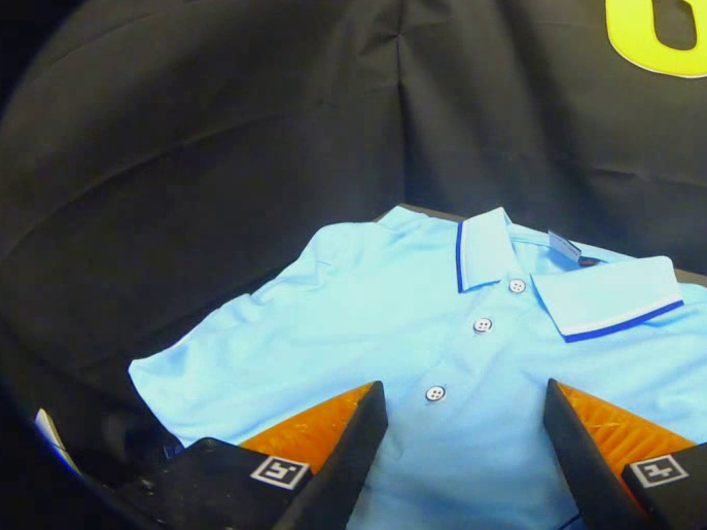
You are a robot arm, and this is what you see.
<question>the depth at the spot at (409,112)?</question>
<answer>About 69 cm.</answer>
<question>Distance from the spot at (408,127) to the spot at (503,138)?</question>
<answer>About 22 cm.</answer>
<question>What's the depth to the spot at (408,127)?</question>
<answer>About 72 cm.</answer>
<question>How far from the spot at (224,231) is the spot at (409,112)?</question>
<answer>About 49 cm.</answer>
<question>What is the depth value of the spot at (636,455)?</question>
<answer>About 6 cm.</answer>
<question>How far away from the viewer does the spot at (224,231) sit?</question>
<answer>About 61 cm.</answer>
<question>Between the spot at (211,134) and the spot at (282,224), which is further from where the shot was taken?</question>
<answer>The spot at (282,224).</answer>
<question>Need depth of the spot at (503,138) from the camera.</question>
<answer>About 65 cm.</answer>
